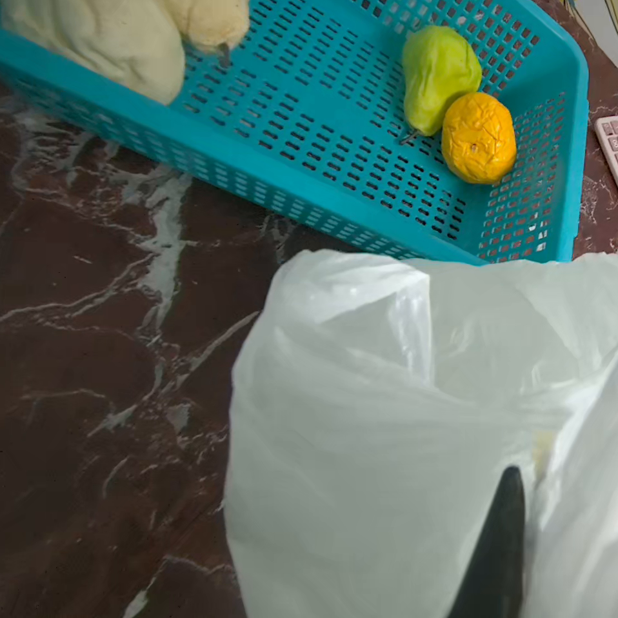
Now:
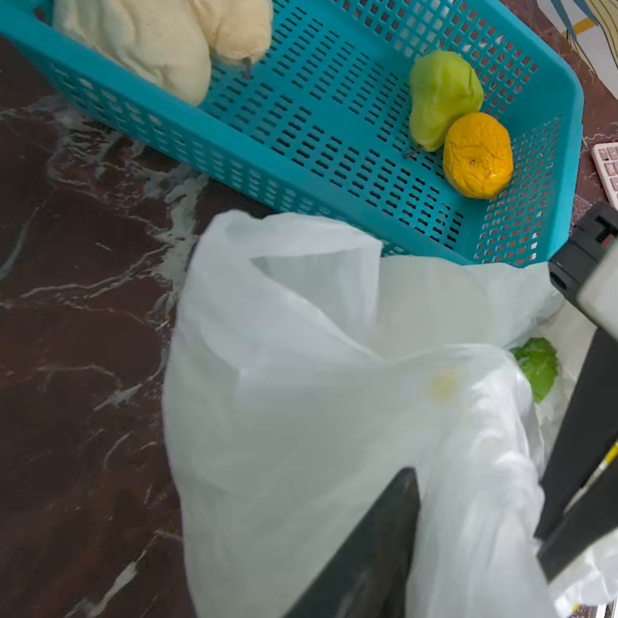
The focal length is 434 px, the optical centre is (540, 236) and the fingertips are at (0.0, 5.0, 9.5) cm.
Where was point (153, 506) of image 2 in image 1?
[159, 531]
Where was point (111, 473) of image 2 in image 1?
[111, 501]
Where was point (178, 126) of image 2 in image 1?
[157, 134]
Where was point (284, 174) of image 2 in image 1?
[274, 178]
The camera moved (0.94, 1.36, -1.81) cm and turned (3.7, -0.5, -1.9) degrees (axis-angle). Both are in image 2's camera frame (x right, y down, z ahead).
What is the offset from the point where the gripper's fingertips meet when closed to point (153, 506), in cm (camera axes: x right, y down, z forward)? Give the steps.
In image 1: (159, 531)
Lens distortion: small
Without the rotation = (159, 531) rotated by (-3.7, 0.5, 1.9) degrees = (138, 558)
Parallax in y = 558 - 506 = 52 px
Pixels from centre = 558 - 236 = 322 px
Depth = (focal length * move down - pixels from centre * move ahead) / parallax = (434 * 1.36 - 322 * (-1.81)) / 52 = (590.24 - (-582.82)) / 52 = 1173.06 / 52 = 22.6 cm
Right of the camera ~ -20.2 cm
Down from the camera ~ 13.3 cm
Offset = (right, down, depth) - fingertips = (-20.2, 13.3, 22.6) - (0.0, 5.0, 9.5) = (-20.2, 8.3, 13.1) cm
Would the fingertips close on that exact spot? no
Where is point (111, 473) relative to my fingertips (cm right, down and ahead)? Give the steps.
In image 1: (111, 501)
Lens distortion: small
Without the rotation = (111, 501) rotated by (-3.7, 0.5, 1.9) degrees = (91, 523)
Parallax in y = 523 - 473 = 50 px
Pixels from centre = 523 - 236 = 287 px
Depth = (focal length * move down - pixels from centre * move ahead) / parallax = (434 * 1.36 - 287 * (-1.81)) / 50 = (590.24 - (-519.47)) / 50 = 1109.71 / 50 = 22.2 cm
Right of the camera ~ -22.0 cm
Down from the camera ~ 11.4 cm
Offset = (right, down, depth) - fingertips = (-22.0, 11.4, 22.2) - (0.0, 5.0, 9.5) = (-22.0, 6.4, 12.7) cm
Would the fingertips close on that exact spot? no
